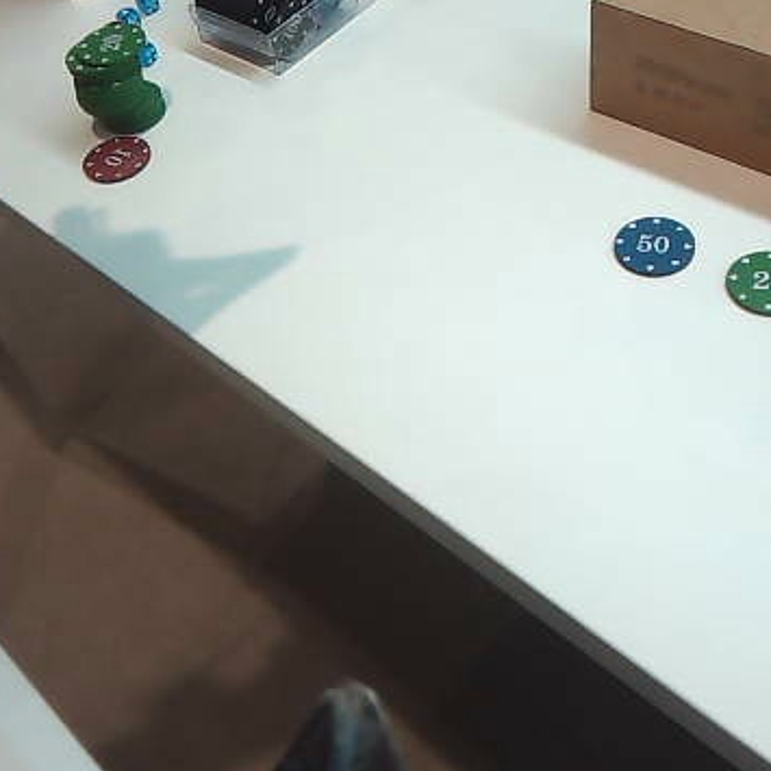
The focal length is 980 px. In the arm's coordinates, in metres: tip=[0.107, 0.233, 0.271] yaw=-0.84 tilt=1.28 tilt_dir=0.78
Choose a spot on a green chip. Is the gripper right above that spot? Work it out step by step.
Green chip: at (767, 281)
Where the gripper would land: below the image
Offset right in the image ≈ 0.120 m
Offset up in the image ≈ 0.283 m
Image right, in the arm's axes = (cos(yaw), sin(yaw)) = (cos(-0.84), sin(-0.84)) = (0.667, -0.745)
Image up, in the arm's axes = (-sin(yaw), cos(yaw)) = (0.745, 0.667)
Move = offset right · image right + offset up · image up = 0.120 · (0.667, -0.745) + 0.283 · (0.745, 0.667) = (0.291, 0.099) m
Target = tip + move = (0.107, 0.233) + (0.291, 0.099) = (0.398, 0.332) m
Length of the move = √(0.291² + 0.099²) = 0.307 m
Lined up (within 0.02 m)? 0.307 ≥ 0.02, so no
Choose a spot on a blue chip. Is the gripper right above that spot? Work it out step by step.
Blue chip: at (656, 246)
Where the gripper would land: below the image
Offset right in the image ≈ 0.074 m
Offset up in the image ≈ 0.310 m
Image right, in the arm's axes = (cos(yaw), sin(yaw)) = (cos(-0.84), sin(-0.84)) = (0.667, -0.745)
Image up, in the arm's axes = (-sin(yaw), cos(yaw)) = (0.745, 0.667)
Move = offset right · image right + offset up · image up = 0.074 · (0.667, -0.745) + 0.310 · (0.745, 0.667) = (0.280, 0.152) m
Target = tip + move = (0.107, 0.233) + (0.280, 0.152) = (0.387, 0.385) m
Length of the move = √(0.280² + 0.152²) = 0.319 m
Lined up (within 0.02 m)? 0.319 ≥ 0.02, so no
